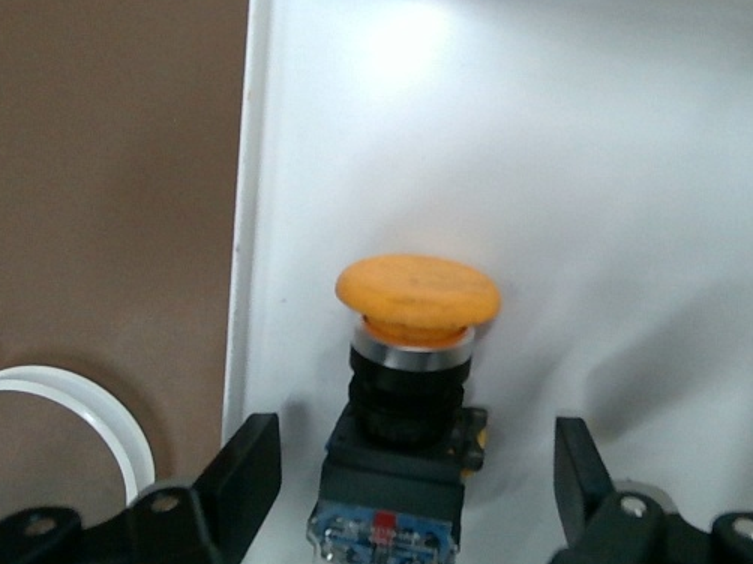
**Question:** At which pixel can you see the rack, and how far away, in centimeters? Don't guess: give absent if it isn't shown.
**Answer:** absent

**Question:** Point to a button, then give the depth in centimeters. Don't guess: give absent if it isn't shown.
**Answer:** (416, 362), 14 centimeters

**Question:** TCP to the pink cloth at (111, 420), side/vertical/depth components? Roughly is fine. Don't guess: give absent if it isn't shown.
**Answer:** absent

